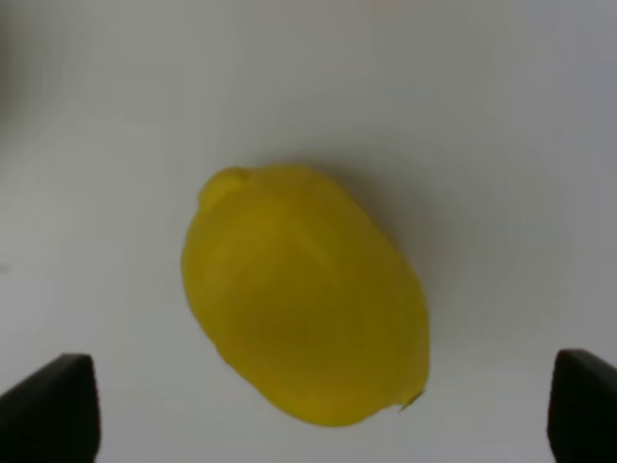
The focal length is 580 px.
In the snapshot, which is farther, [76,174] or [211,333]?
[76,174]

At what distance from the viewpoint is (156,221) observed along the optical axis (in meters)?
0.21

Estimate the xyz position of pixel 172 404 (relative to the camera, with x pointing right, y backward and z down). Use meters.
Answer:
(-0.053, -0.230, 0.066)

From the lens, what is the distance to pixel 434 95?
0.656 ft

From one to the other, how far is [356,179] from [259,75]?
0.05 m

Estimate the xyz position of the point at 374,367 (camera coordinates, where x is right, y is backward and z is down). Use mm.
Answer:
(19, -169, 38)

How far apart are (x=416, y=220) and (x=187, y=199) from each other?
8.4 cm

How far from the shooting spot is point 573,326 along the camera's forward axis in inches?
8.36

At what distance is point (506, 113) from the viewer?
199mm

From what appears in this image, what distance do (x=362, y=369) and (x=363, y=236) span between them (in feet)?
0.14

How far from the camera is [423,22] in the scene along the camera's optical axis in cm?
19.6

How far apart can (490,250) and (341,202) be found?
2.41 inches

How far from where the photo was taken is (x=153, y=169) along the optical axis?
211mm

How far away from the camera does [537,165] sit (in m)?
0.20

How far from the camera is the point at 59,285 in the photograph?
0.732 ft

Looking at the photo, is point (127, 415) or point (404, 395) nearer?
point (404, 395)

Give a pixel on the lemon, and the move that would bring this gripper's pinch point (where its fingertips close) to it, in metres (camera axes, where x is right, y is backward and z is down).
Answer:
(304,294), offset (-0.006, -0.045, -0.014)
